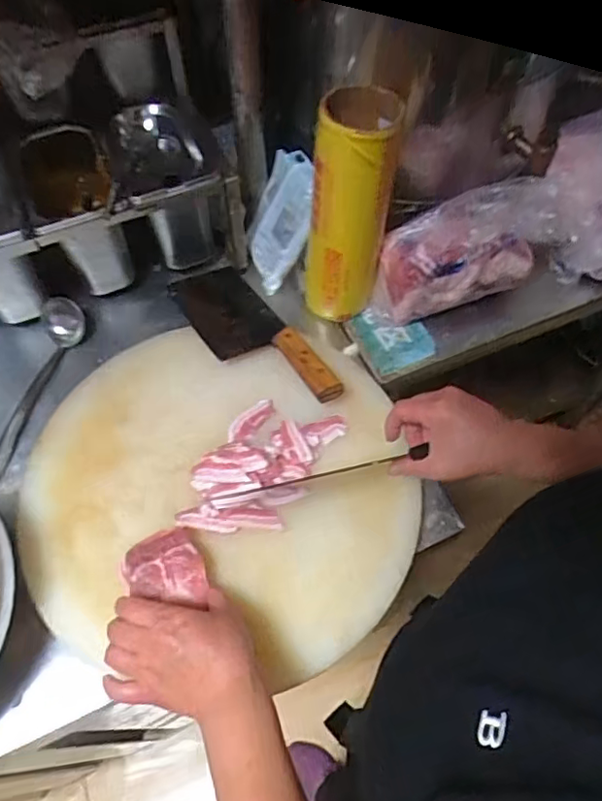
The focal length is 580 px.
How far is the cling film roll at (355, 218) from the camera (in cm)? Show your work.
Edges: (364, 86), (337, 322)
Real size ≈ 27.0 cm
Size in the image = sqrt((364 - 337)^2 + (322 - 86)^2) = 238 px
Distance = focal length * real size / size in the image = 580 * 27.0 / 238 = 65.8 cm
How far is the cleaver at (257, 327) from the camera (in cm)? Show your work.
Edges: (194, 275), (322, 402)
Real size ≈ 21.9 cm
Size in the image = sqrt((322 - 194)^2 + (402 - 275)^2) = 180 px
Distance = focal length * real size / size in the image = 580 * 21.9 / 180 = 70.6 cm
